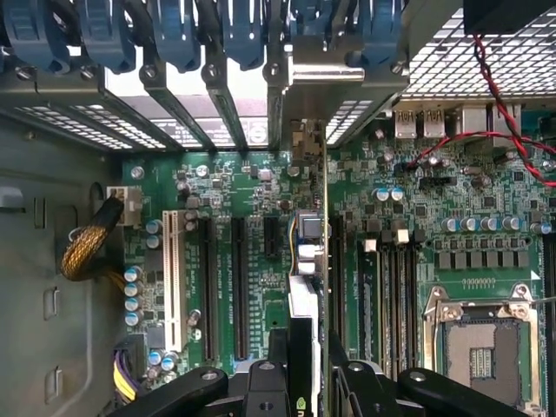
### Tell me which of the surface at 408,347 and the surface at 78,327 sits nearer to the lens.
The surface at 78,327.

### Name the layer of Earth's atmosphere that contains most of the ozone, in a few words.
The stratosphere

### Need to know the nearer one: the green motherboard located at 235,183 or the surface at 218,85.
The surface at 218,85.

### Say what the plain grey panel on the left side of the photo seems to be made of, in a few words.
Metal

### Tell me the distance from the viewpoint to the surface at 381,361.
220 mm.

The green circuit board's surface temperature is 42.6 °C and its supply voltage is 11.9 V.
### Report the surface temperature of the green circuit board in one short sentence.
The green circuit board's surface temperature is 42.6 °C.

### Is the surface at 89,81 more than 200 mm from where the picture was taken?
No.

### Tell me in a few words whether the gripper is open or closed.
Closed on a card

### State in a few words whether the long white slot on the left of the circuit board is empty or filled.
Empty

